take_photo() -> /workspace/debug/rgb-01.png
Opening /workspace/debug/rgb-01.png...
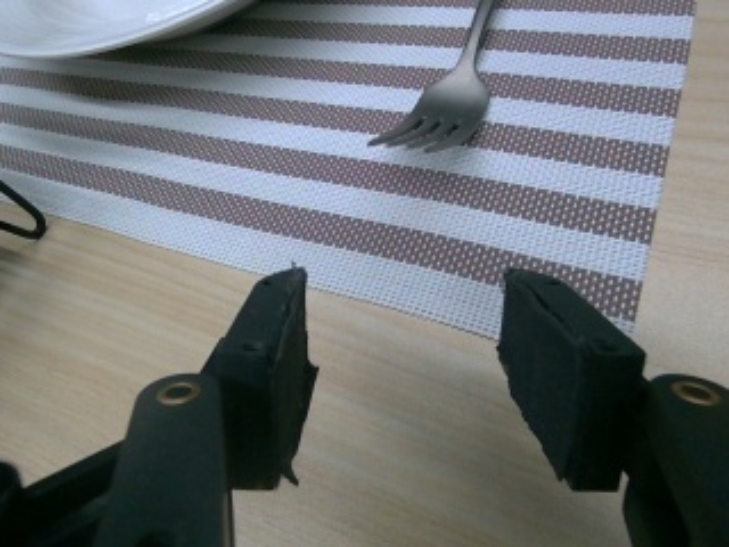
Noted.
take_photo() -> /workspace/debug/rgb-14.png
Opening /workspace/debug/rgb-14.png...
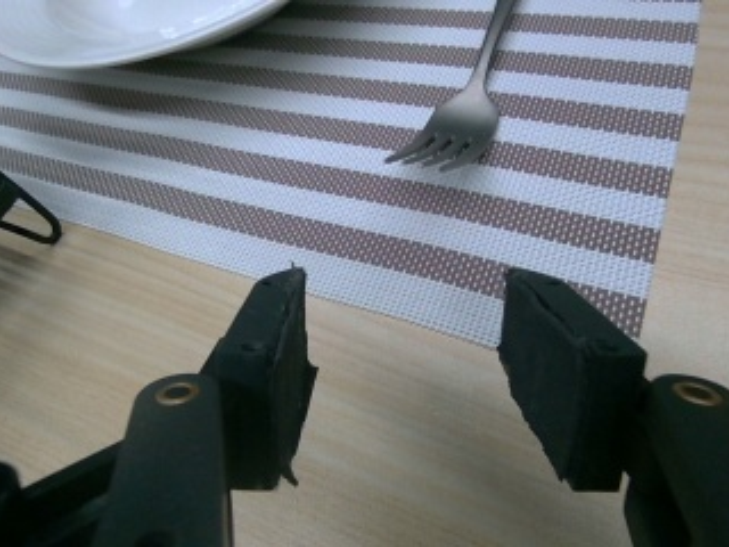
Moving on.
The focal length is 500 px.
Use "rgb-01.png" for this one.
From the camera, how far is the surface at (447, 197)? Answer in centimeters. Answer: 15.1
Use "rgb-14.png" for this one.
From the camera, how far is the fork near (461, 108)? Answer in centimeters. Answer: 17.4
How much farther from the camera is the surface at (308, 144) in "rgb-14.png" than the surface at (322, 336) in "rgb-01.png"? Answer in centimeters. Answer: 4.6
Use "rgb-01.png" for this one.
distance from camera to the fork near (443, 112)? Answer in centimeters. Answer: 16.2
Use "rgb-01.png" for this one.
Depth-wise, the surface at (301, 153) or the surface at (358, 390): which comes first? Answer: surface at (358, 390)
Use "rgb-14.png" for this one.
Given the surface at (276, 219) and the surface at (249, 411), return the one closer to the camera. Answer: surface at (249, 411)
